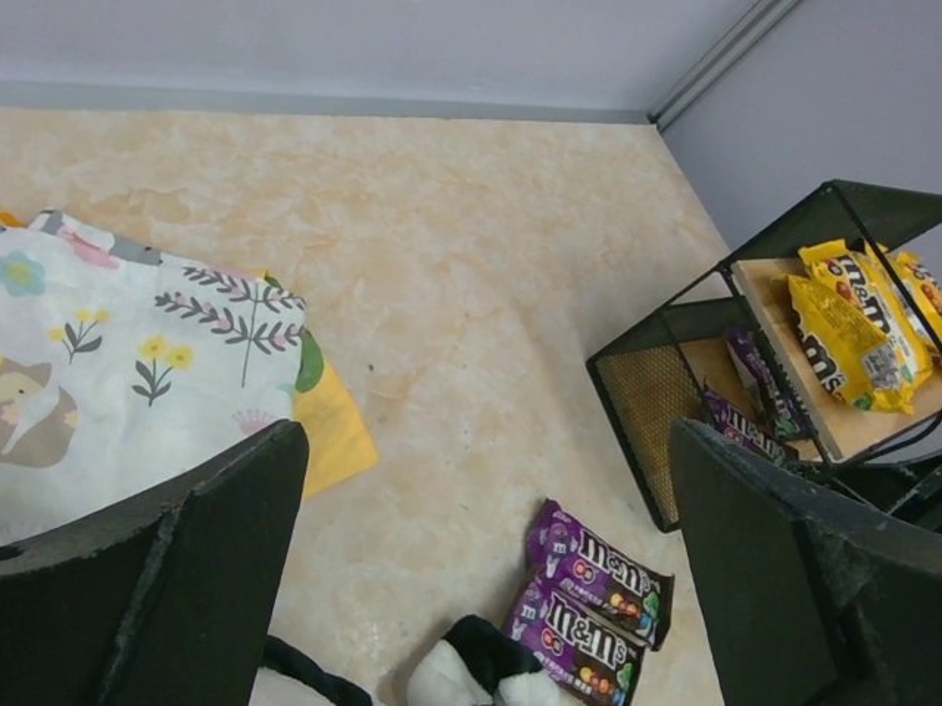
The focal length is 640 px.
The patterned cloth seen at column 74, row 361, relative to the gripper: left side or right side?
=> Left
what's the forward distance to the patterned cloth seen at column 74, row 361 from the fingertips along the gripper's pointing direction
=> 0.125 m
